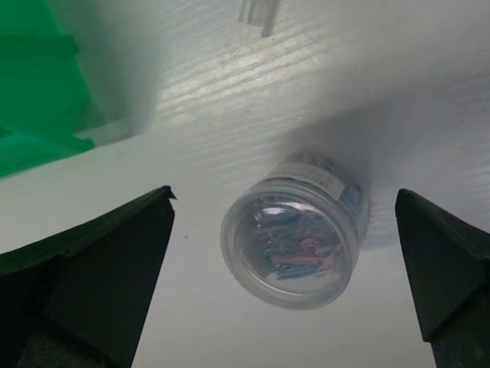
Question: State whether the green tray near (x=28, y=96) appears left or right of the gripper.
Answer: For the green tray near (x=28, y=96), it's left.

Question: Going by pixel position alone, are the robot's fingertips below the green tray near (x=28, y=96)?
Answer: Yes.

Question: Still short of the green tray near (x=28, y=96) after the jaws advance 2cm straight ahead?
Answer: yes

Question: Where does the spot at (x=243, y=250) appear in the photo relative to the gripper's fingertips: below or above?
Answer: In the photo, the spot at (x=243, y=250) is below the gripper's fingertips.

